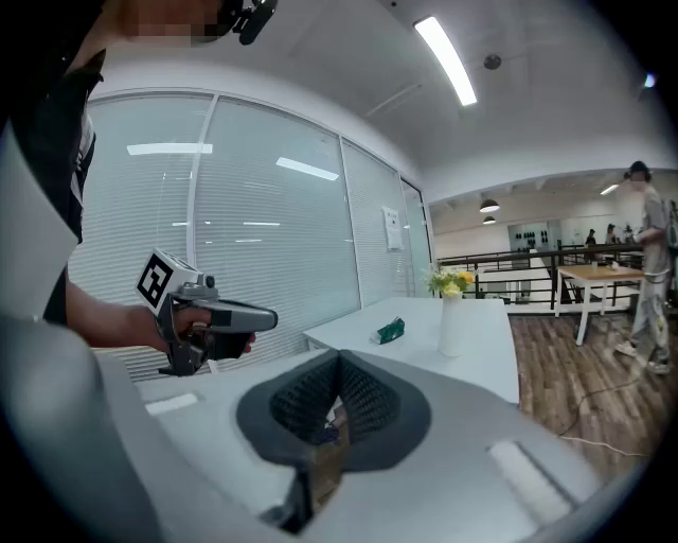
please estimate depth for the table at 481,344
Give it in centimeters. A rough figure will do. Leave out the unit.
49
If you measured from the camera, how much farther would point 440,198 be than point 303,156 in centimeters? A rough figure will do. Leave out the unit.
159
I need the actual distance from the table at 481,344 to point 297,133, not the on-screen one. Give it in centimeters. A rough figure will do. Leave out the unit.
179
